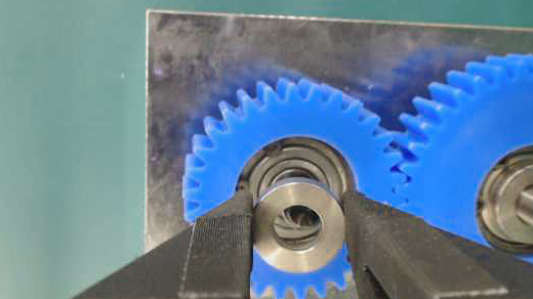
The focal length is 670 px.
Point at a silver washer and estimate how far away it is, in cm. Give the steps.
Pixel: (303, 255)
Endpoints: (298, 178), (298, 272)
Size in pixels = 272 - 178 = 94 px
True size ≈ 2.4 cm
Distance from the camera = focal length * true size / size in pixels = 670 * 2.4 / 94 = 17.1 cm
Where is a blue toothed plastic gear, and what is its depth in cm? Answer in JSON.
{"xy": [303, 109], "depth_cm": 18.5}
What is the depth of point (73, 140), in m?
0.249
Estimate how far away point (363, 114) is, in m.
0.191
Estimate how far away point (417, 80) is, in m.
0.227
